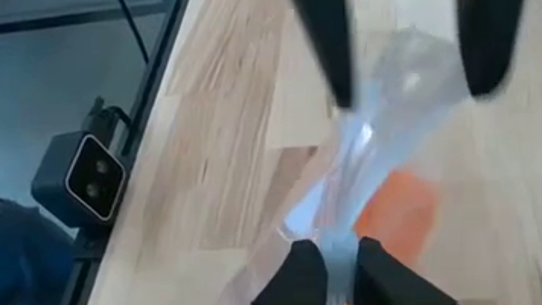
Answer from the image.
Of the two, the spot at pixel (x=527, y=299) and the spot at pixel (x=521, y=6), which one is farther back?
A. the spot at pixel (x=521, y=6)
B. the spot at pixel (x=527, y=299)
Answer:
B. the spot at pixel (x=527, y=299)
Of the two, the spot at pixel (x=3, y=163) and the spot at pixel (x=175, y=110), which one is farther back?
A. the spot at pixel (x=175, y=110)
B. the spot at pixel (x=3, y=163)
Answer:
B. the spot at pixel (x=3, y=163)
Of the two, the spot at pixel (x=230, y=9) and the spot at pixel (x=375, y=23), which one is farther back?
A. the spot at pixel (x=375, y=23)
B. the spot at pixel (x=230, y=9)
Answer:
B. the spot at pixel (x=230, y=9)
